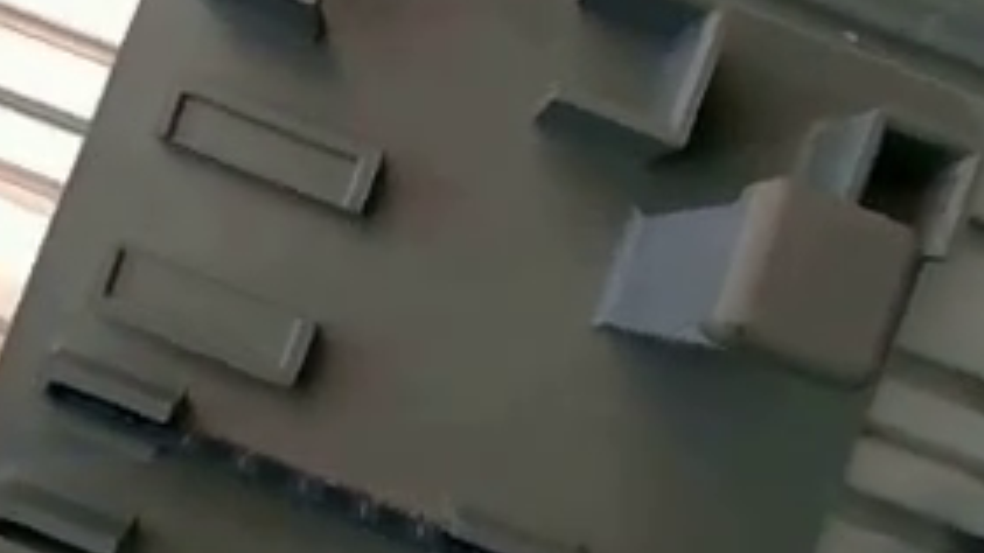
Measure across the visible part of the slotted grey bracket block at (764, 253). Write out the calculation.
Real size ≈ 2.9 cm
Endpoints: (742, 349), (782, 179)
Size in the image = √((782 − 742)² + (349 − 179)²) = 175 px
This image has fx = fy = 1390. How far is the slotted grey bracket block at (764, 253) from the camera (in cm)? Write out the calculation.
Depth = focal length × real size / size in the image = 1390 × 2.9 / 175 = 23.0 cm
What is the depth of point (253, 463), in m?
0.361
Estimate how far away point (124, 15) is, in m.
0.373
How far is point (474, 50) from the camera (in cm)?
36.5
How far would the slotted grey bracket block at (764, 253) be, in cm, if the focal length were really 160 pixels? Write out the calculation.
Depth = focal length × real size / size in the image = 160 × 2.9 / 175 = 2.7 cm
